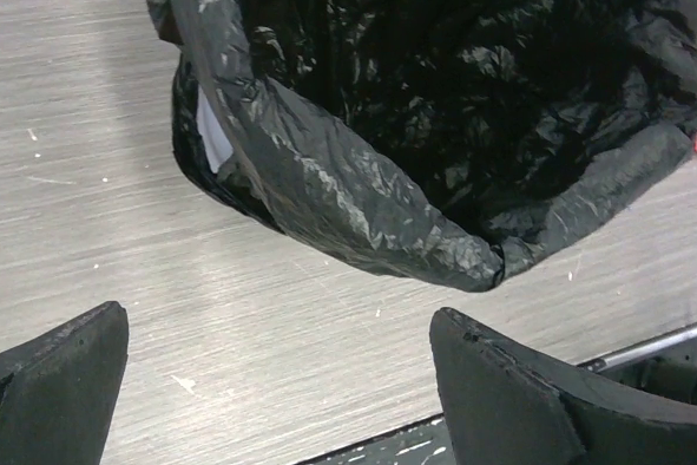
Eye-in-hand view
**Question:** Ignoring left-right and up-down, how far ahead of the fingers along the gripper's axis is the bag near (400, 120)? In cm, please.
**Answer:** Roughly 26.5 centimetres.

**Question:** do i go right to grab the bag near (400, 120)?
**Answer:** Yes.

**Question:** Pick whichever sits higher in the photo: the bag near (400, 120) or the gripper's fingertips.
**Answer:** The bag near (400, 120).

